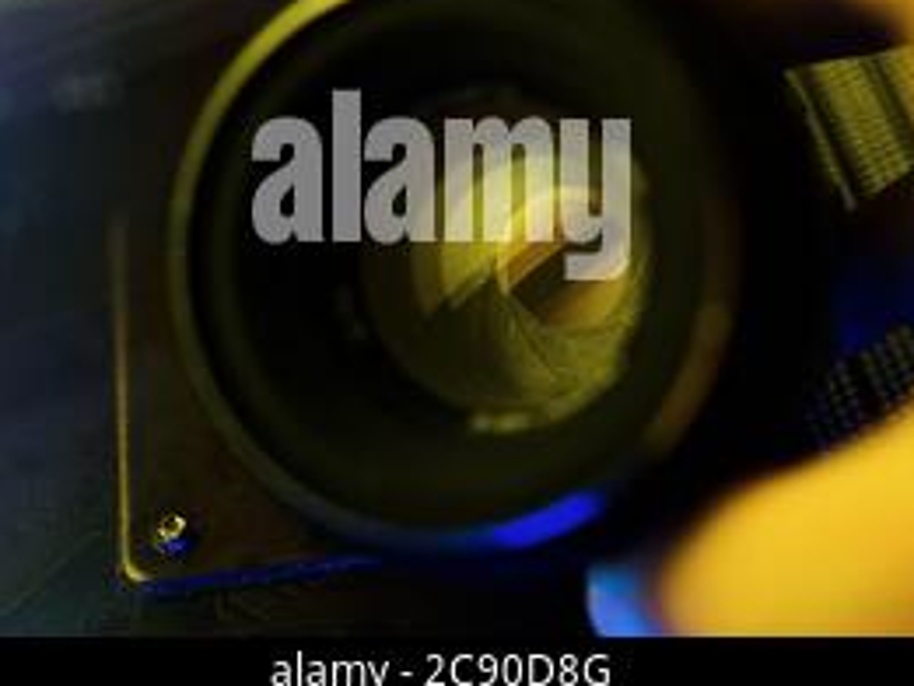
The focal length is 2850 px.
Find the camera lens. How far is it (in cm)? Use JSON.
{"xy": [495, 302], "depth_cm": 25.4}
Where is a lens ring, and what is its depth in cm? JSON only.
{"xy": [404, 435], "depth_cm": 23.8}
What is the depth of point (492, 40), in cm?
23.4
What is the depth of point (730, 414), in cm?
22.0
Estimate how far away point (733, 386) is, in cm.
21.9
